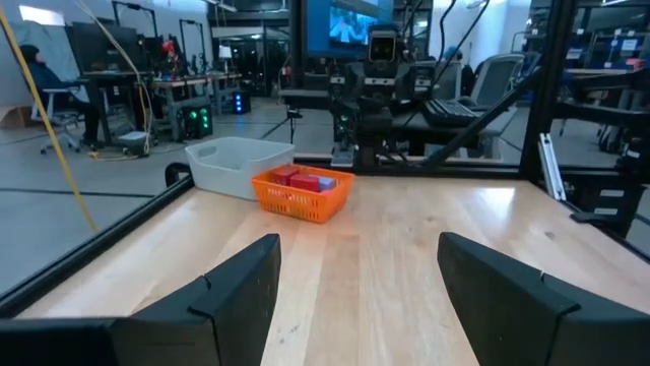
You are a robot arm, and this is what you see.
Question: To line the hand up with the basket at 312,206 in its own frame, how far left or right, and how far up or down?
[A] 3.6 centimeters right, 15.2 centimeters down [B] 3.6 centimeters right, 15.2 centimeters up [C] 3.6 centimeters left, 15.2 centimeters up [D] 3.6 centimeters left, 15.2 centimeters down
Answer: D

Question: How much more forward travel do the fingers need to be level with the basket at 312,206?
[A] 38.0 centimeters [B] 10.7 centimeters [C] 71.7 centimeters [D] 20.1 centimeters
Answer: A

